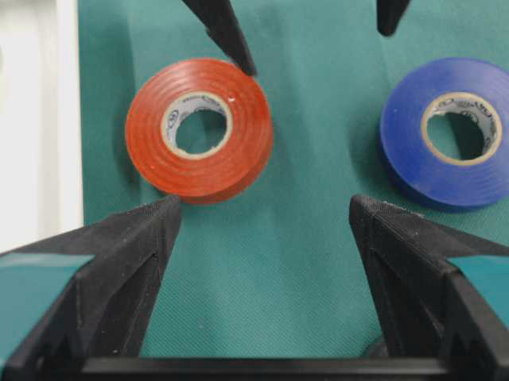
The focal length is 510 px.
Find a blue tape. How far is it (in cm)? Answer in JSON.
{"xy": [449, 186], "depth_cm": 23.1}
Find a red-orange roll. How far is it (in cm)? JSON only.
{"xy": [189, 86], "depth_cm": 25.9}
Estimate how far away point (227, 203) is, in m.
0.261
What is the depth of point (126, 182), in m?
0.270
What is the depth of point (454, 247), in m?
0.105
